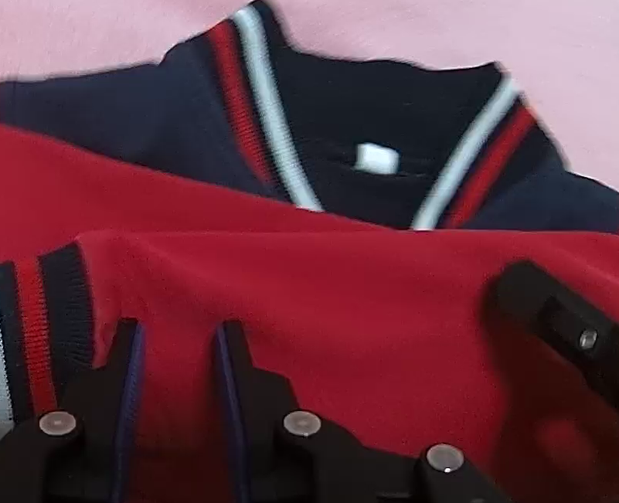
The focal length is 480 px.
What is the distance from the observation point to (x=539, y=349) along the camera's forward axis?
160 mm

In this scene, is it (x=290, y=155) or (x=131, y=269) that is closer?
(x=131, y=269)

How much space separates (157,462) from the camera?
0.131 meters

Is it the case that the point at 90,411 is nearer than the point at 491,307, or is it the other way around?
the point at 90,411

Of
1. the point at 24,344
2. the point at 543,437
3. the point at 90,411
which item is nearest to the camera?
the point at 90,411

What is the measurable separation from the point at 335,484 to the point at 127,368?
2.07 inches

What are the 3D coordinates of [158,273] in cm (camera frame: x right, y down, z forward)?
(-4.3, 0.7, 13.1)

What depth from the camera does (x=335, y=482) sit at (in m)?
0.071

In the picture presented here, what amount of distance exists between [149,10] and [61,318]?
0.609 ft

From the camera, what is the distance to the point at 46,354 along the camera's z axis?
118 millimetres

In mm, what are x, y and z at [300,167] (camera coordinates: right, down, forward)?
(-3, -32, 180)

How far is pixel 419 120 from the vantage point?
0.196 metres

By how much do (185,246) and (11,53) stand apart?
16.3cm

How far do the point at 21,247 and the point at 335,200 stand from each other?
11.5cm

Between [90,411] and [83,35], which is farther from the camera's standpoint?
[83,35]

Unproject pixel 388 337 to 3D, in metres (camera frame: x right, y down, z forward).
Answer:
(0.026, 0.027, 0.149)

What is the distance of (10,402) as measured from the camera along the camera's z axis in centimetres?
11.4

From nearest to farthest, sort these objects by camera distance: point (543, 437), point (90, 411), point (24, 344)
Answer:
1. point (90, 411)
2. point (24, 344)
3. point (543, 437)

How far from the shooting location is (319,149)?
0.612 ft

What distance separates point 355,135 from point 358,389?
101mm

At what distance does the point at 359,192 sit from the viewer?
18.6 centimetres

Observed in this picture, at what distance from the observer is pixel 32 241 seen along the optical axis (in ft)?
0.440

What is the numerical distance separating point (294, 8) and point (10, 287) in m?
0.223
